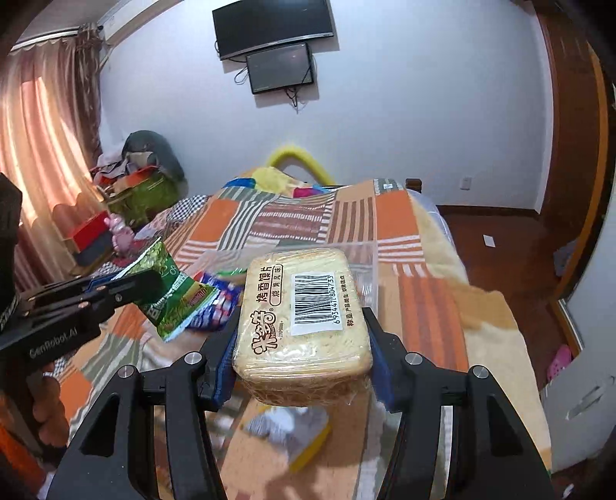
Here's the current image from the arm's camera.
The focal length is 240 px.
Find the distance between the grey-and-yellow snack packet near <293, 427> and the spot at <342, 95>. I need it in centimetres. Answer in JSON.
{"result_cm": 151.6}
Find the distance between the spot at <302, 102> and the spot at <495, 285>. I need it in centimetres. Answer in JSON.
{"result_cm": 149.3}
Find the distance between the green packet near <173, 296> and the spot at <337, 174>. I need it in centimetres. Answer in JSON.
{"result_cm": 149.2}
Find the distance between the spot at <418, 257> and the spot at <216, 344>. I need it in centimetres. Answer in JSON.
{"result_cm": 43.3}
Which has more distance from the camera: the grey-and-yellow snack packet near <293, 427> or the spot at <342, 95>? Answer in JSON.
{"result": "spot at <342, 95>"}
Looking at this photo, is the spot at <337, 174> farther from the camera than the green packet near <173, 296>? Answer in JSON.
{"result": true}
